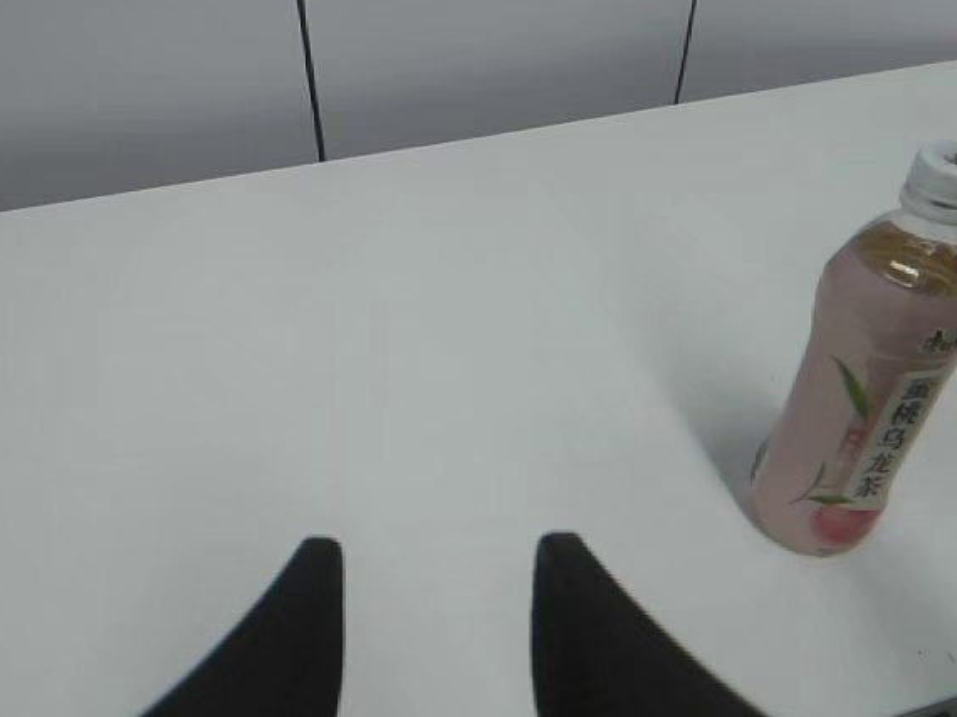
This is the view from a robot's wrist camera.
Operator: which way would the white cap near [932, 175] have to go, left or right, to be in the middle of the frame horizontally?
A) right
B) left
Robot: B) left
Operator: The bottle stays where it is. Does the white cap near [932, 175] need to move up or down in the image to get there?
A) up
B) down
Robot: B) down
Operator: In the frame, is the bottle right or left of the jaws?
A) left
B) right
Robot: B) right
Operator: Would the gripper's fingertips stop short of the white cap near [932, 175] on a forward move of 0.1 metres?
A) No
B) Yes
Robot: B) Yes
